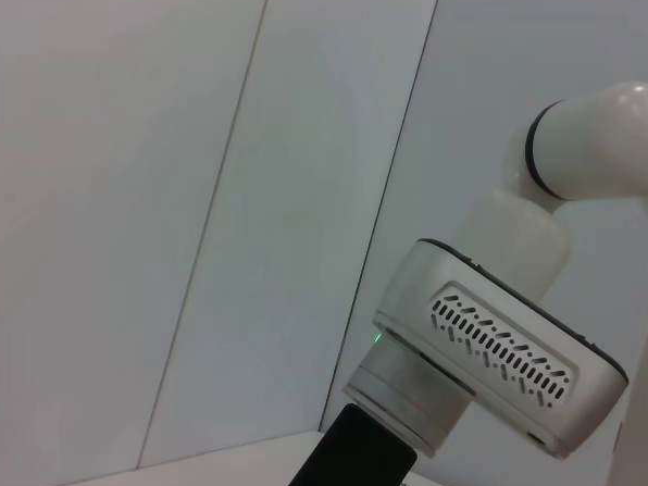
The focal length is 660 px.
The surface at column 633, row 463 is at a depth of 0.927 meters.
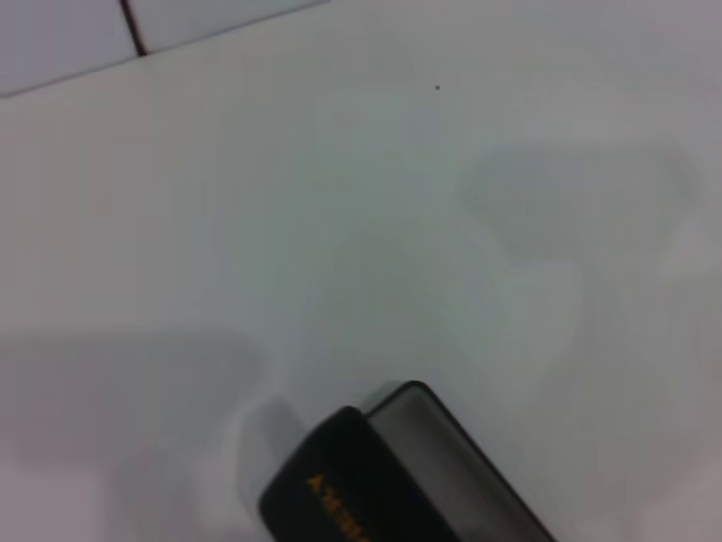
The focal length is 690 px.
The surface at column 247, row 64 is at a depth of 0.342 meters.
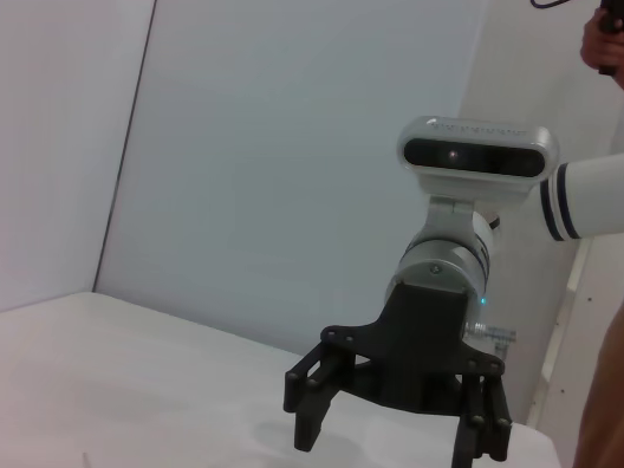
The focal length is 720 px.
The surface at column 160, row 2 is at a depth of 0.908 meters.
